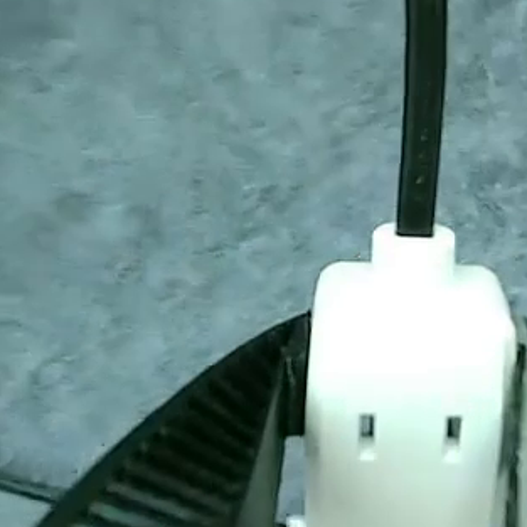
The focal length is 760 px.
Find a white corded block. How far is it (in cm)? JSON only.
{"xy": [413, 332], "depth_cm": 11.1}
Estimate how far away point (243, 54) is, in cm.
17.4
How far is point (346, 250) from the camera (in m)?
0.19
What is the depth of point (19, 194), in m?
0.19
